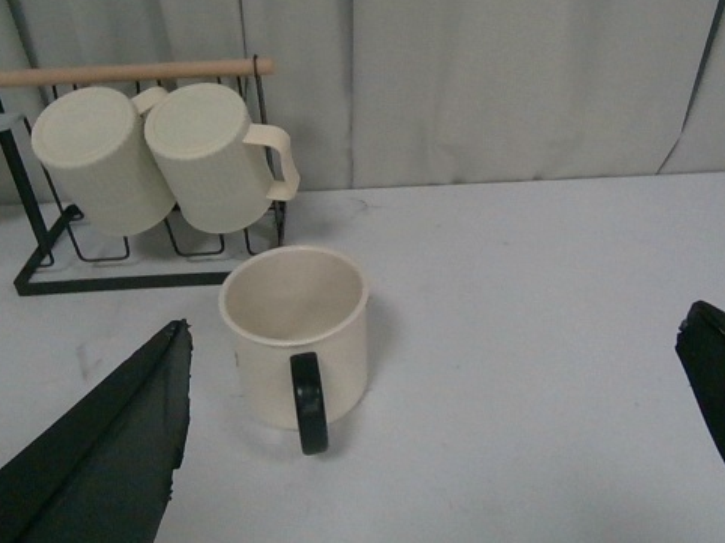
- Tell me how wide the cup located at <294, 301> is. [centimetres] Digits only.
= 8.2
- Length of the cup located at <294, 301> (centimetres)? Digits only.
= 11.8
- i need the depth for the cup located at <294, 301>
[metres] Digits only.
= 0.439
